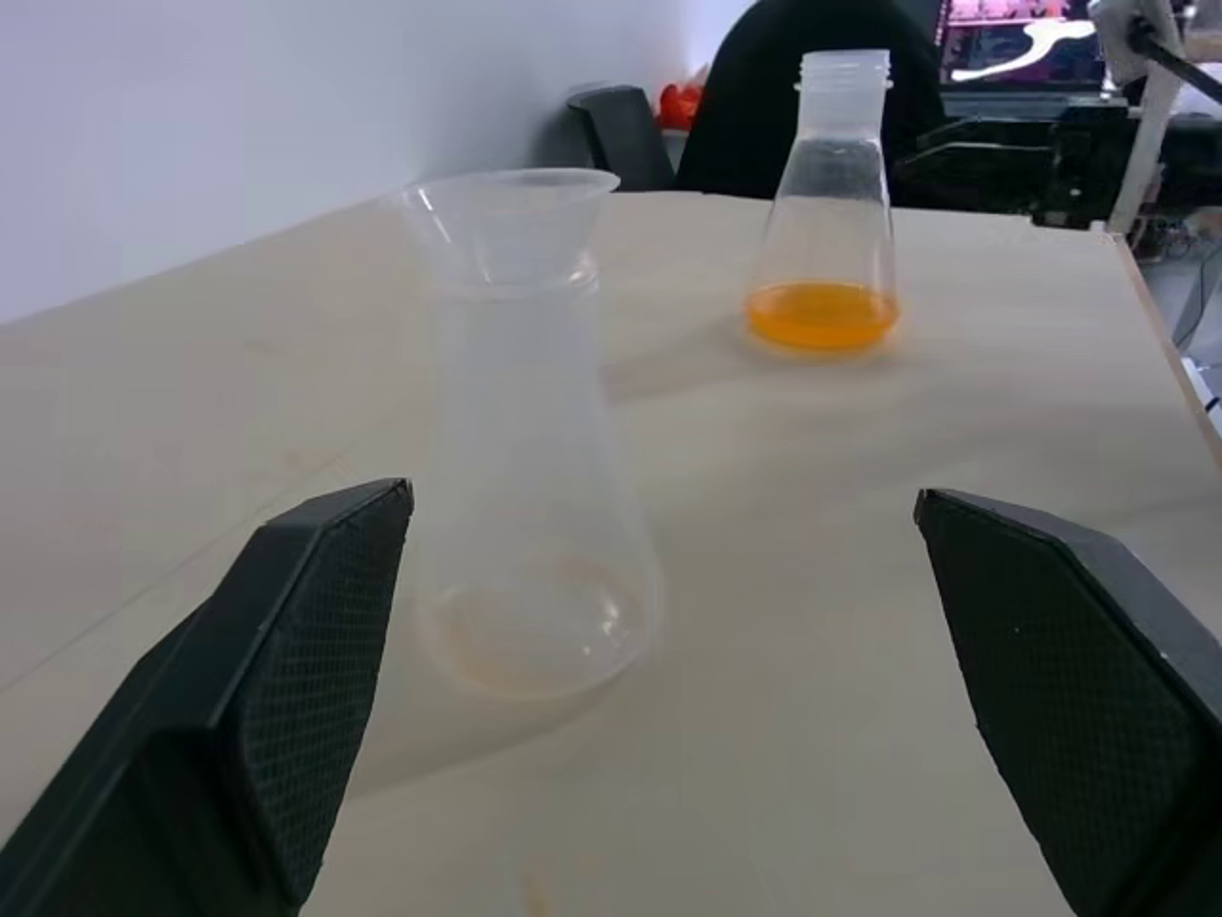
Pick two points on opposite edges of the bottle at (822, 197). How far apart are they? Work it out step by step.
True size ≈ 15.7 cm
Endpoints: (822, 54), (822, 350)
Size in pixels = 350 - 54 = 296 px
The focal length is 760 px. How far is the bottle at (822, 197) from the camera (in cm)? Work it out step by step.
Distance from the camera = focal length * true size / size in pixels = 760 * 15.7 / 296 = 40.3 cm
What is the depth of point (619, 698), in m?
0.23
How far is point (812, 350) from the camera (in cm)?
45.6
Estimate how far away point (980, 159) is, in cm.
32.6
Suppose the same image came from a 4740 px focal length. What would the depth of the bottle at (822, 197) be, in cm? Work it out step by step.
Distance from the camera = focal length * true size / size in pixels = 4740 * 15.7 / 296 = 251.4 cm
